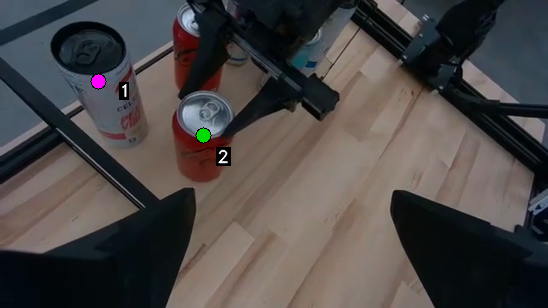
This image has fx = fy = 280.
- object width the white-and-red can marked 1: 2.3 in
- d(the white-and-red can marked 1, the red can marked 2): 3.9 in
